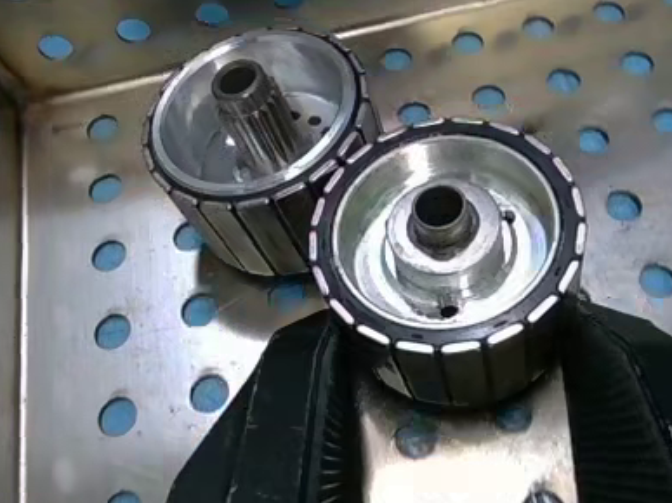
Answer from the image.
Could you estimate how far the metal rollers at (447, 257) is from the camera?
3.5 inches

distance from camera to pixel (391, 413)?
4.0 inches

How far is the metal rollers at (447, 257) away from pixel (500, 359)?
0.6 inches

